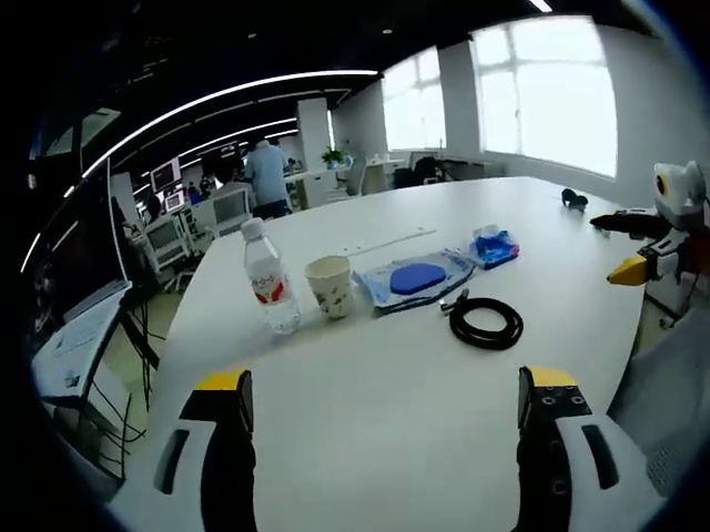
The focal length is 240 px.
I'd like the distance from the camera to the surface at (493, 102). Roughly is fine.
2.00 m
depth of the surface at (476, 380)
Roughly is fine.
0.24 m
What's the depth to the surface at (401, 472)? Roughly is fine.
0.16 m
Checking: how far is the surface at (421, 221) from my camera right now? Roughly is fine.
0.72 m
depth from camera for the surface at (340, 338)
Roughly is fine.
0.33 m
